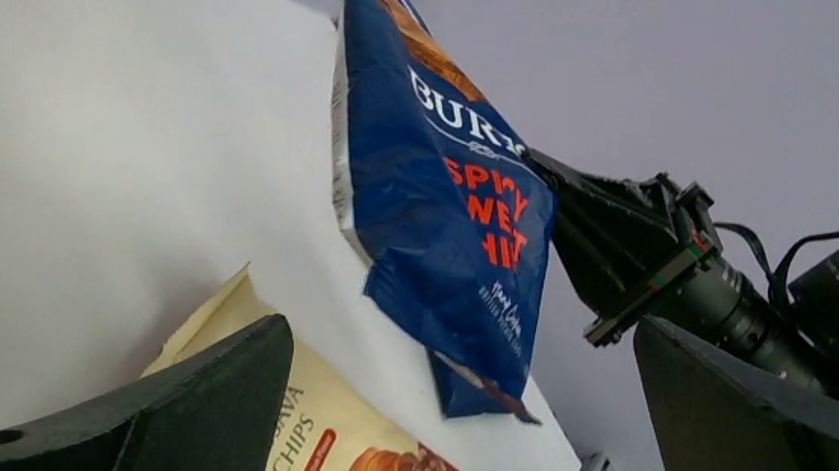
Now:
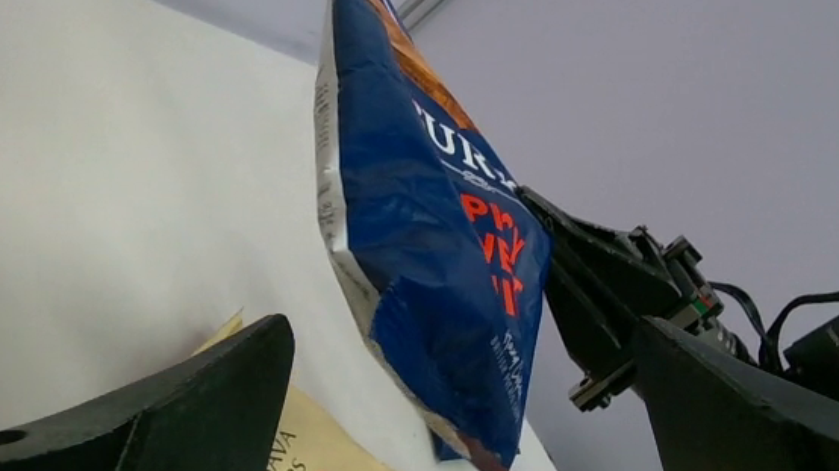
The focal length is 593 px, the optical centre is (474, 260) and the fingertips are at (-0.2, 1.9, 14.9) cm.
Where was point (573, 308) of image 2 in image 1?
[579, 256]
